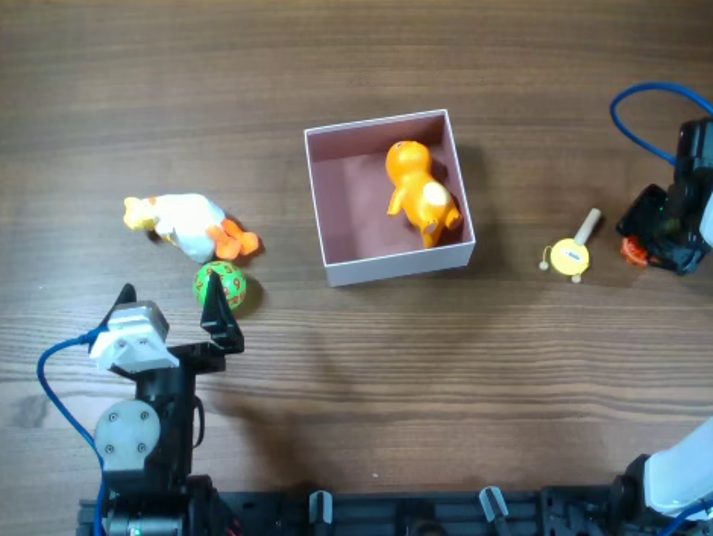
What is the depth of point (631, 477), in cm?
71.8
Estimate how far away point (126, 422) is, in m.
0.59
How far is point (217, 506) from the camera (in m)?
0.72
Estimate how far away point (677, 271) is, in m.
0.85
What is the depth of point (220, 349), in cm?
73.4
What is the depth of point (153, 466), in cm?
60.4
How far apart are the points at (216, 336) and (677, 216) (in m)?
0.49
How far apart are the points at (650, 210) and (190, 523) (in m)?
0.62
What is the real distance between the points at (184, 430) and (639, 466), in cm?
45.9
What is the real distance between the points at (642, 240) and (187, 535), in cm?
60.3
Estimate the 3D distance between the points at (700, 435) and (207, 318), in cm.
46.9
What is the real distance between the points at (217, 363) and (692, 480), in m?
0.46
